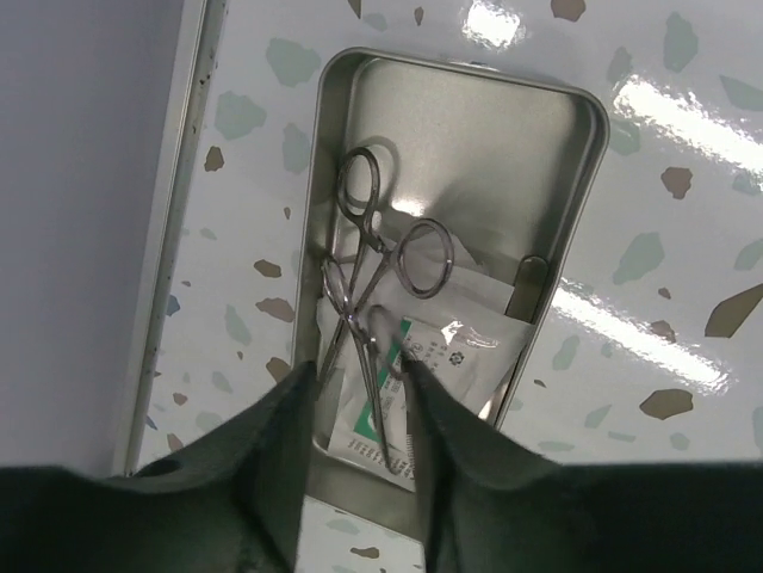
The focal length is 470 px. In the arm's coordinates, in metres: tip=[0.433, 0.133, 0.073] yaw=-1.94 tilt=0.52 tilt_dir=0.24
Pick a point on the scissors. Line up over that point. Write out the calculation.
Scissors: pixel (340, 291)
Spot straight below the gripper: (394, 319)
Offset right in the picture ≈ -0.026 m
Offset up in the picture ≈ 0.004 m
Picture right, in the arm's axes = (cos(yaw), sin(yaw)) = (cos(-1.94), sin(-1.94)) = (-0.361, -0.933)
Picture up, in the arm's axes = (-sin(yaw), cos(yaw)) = (0.933, -0.361)
Move = offset right × picture right + offset up × picture up = -0.026 × (-0.361, -0.933) + 0.004 × (0.933, -0.361) = (0.013, 0.023) m
Target = tip + move = (0.433, 0.133) + (0.013, 0.023) = (0.446, 0.156) m
Length of the move = √(0.013² + 0.023²) = 0.026 m
Already lined up (within 0.02 m)? 0.026 ≥ 0.02, so no
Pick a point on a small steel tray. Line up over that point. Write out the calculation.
Small steel tray: pixel (496, 154)
Spot straight below the gripper: (394, 319)
Offset right in the picture ≈ 0.030 m
Offset up in the picture ≈ 0.060 m
Picture right, in the arm's axes = (cos(yaw), sin(yaw)) = (cos(-1.94), sin(-1.94)) = (-0.361, -0.933)
Picture up, in the arm's axes = (-sin(yaw), cos(yaw)) = (0.933, -0.361)
Move = offset right × picture right + offset up × picture up = 0.030 × (-0.361, -0.933) + 0.060 × (0.933, -0.361) = (0.045, -0.050) m
Target = tip + move = (0.433, 0.133) + (0.045, -0.050) = (0.478, 0.083) m
Length of the move = √(0.045² + (-0.050)²) = 0.067 m
Already lined up (within 0.02 m)? 0.067 ≥ 0.02, so no
